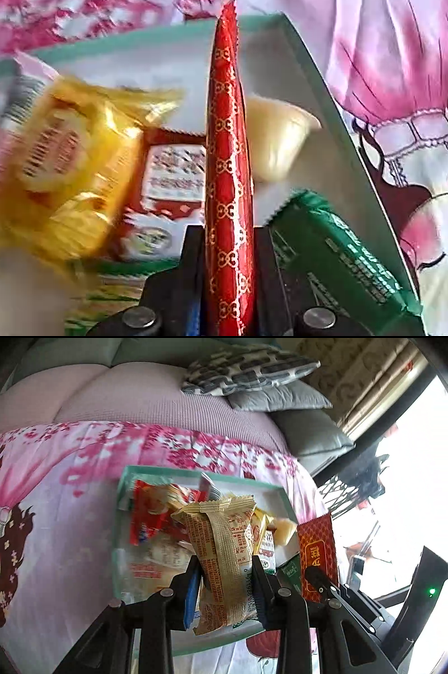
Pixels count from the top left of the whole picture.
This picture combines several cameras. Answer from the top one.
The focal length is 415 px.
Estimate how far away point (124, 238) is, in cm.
18.5
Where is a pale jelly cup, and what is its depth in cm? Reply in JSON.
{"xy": [279, 136], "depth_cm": 21.1}
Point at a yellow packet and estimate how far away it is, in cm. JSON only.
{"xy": [74, 167], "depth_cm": 17.2}
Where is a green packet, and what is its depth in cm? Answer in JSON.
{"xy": [350, 260], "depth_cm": 16.2}
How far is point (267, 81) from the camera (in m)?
0.28
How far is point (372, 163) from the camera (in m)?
0.24
